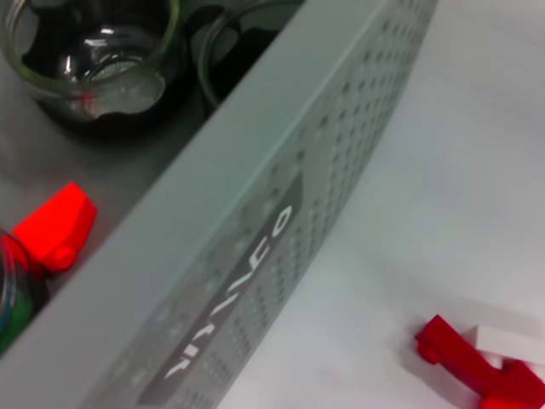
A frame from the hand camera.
The red block at [54, 233] less wide than 2 centimetres? No
Please report the distance between the lens and the red block at [54, 233]. About 20.8 centimetres
